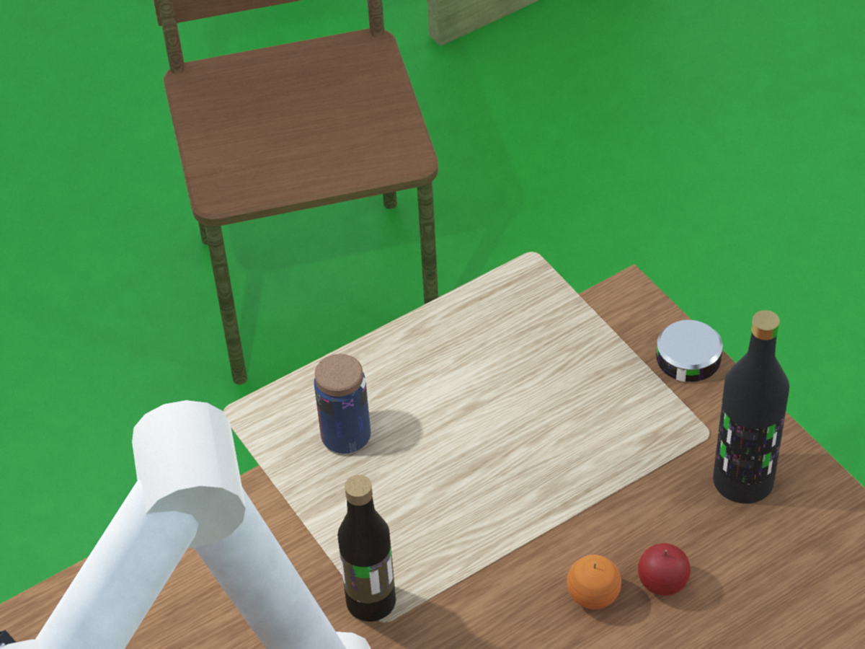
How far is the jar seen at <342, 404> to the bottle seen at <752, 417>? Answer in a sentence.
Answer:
distance from the jar seen at <342, 404> to the bottle seen at <752, 417> is roughly 1.6 ft
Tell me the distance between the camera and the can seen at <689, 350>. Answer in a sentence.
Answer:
The distance from the camera to the can seen at <689, 350> is 8.2 ft.
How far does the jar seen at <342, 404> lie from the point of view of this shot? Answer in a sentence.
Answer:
The distance between the camera and the jar seen at <342, 404> comes out to 7.7 ft.
